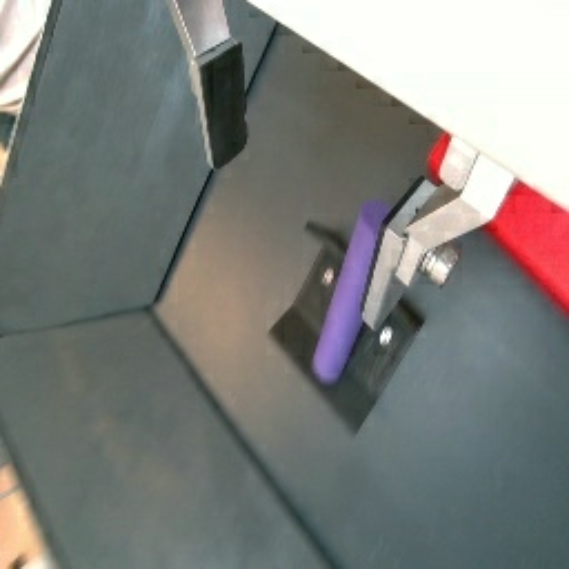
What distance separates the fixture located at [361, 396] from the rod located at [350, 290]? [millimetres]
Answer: about 113 millimetres
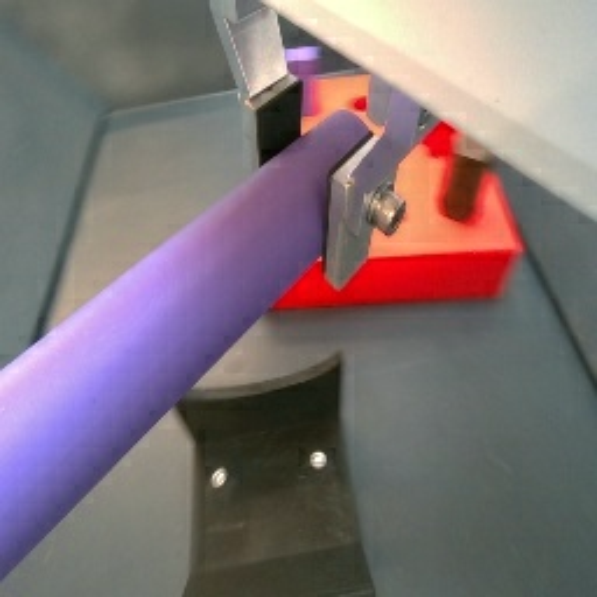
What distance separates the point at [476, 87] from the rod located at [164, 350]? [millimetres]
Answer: about 89 millimetres
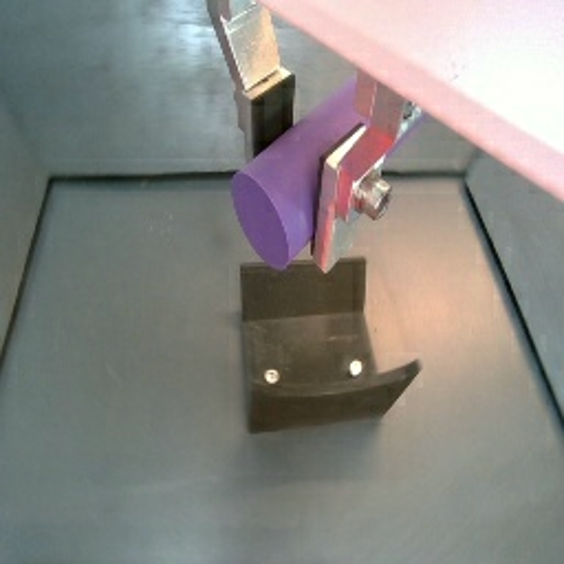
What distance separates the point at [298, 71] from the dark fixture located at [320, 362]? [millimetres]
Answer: about 252 millimetres
